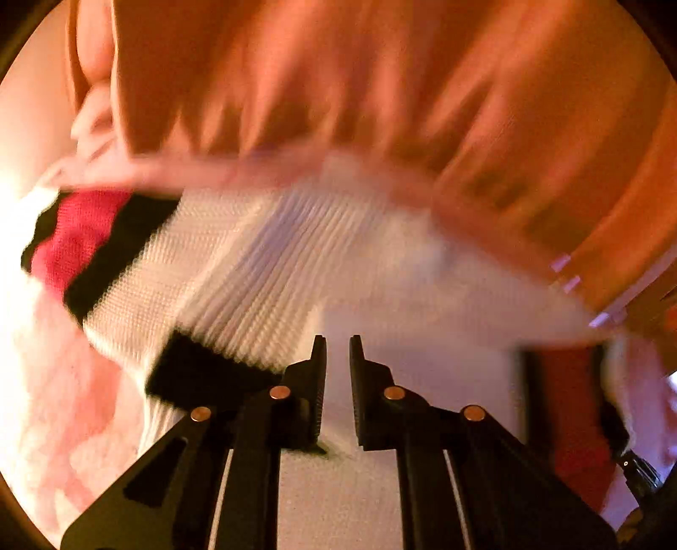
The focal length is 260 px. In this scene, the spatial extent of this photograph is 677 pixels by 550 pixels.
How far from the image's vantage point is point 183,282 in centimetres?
15.8

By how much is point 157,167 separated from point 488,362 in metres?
0.373

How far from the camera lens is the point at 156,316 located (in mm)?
139

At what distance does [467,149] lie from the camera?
23.8cm

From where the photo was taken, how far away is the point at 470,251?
0.809ft

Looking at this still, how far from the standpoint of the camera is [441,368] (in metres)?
0.163

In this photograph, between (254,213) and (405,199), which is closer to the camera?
(254,213)

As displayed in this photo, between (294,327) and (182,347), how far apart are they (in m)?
0.072

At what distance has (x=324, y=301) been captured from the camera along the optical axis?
176mm

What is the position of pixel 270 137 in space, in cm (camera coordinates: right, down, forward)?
(-7.7, -15.7, 26.1)

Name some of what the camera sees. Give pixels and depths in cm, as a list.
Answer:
- small knit sweater (270,270): 18.0 cm

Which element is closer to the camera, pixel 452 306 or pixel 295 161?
pixel 452 306

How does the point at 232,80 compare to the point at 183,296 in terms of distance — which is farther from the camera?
the point at 232,80

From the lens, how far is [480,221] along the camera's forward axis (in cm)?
28.4

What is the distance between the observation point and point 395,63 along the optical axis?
0.164 meters

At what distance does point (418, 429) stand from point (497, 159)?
0.284 m

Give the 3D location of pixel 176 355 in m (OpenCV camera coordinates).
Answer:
(-0.095, 0.048, 0.128)

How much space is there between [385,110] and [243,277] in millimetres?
202
